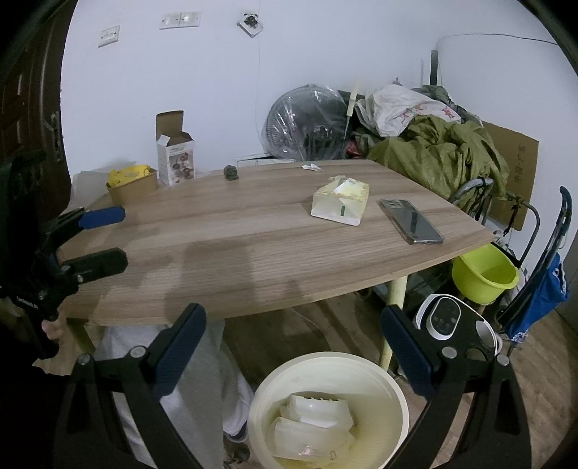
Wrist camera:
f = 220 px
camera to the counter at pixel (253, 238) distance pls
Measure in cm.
34.9 cm.
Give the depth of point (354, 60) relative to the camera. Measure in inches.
35.0 in.
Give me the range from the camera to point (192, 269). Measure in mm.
282 mm.
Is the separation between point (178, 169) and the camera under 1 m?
Yep.
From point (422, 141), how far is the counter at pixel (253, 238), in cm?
74.9 cm.
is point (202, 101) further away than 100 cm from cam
Nope.
